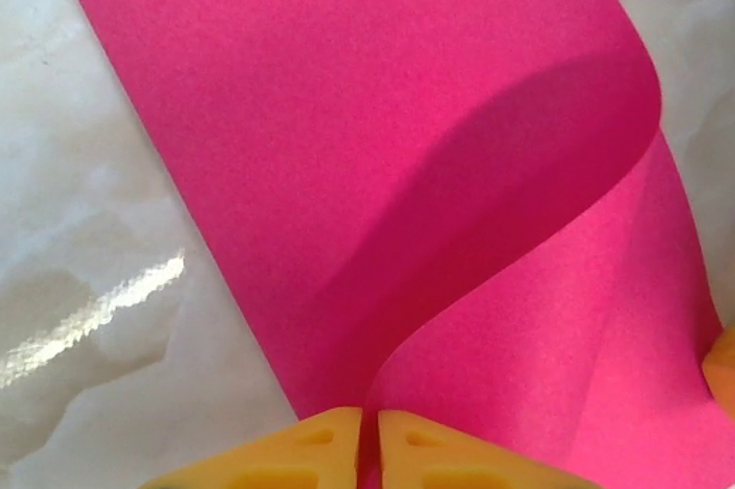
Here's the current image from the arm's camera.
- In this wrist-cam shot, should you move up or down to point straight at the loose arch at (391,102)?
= up
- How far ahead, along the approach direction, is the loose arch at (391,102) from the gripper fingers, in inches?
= 1.6
